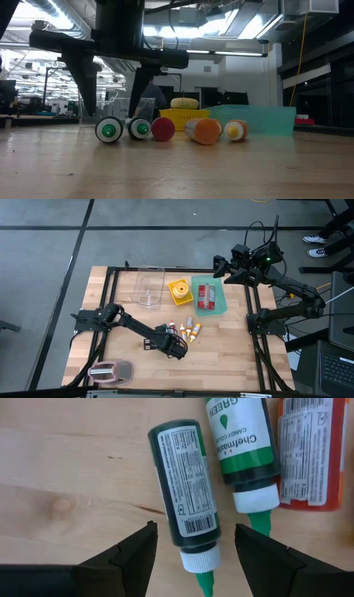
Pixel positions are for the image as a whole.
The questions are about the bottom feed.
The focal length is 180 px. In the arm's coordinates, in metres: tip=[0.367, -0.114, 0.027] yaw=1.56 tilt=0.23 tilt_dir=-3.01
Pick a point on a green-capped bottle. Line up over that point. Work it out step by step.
Green-capped bottle: pixel (185, 492)
Where the gripper would land: (194, 529)
Gap right in the image ≈ -0.005 m
Gap up in the image ≈ 0.023 m
Image right, in the arm's axes = (cos(yaw), sin(yaw)) = (cos(1.56), sin(1.56)) = (0.011, 1.000)
Image up, in the arm's axes = (-sin(yaw), cos(yaw)) = (-1.000, 0.011)
Move = gap right × image right + gap up × image up = -0.005 × (0.011, 1.000) + 0.023 × (-1.000, 0.011) = (-0.023, -0.005) m
Target = tip + move = (0.367, -0.114) + (-0.023, -0.005) = (0.344, -0.119) m
Length of the move = √((-0.023)² + (-0.005)²) = 0.024 m
Lined up before the move (within 0.02 m)? 0.024 ≥ 0.02, so no
